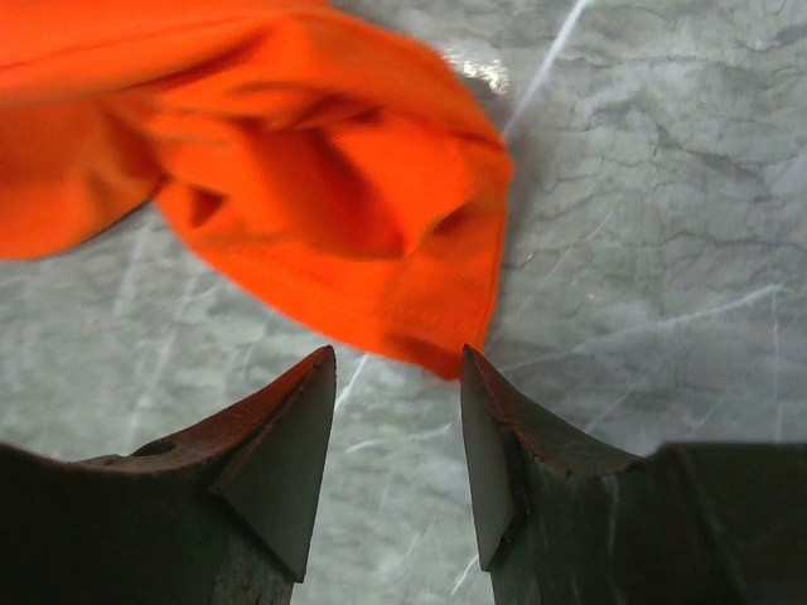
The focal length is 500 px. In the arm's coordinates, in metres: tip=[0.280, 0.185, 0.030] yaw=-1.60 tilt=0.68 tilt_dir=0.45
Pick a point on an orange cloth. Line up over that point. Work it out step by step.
Orange cloth: pixel (312, 150)
Spot straight below the gripper: (416, 342)
Error right in the image ≈ -0.021 m
Error up in the image ≈ 0.061 m
Image right, in the arm's axes = (cos(yaw), sin(yaw)) = (cos(-1.60), sin(-1.60)) = (-0.029, -1.000)
Image up, in the arm's axes = (-sin(yaw), cos(yaw)) = (1.000, -0.029)
Move = error right · image right + error up · image up = -0.021 · (-0.029, -1.000) + 0.061 · (1.000, -0.029) = (0.062, 0.019) m
New position = tip + move = (0.280, 0.185) + (0.062, 0.019) = (0.342, 0.204) m
Length of the move = √(0.062² + 0.019²) = 0.065 m
Lined up already (within 0.02 m)? 0.065 ≥ 0.02, so no
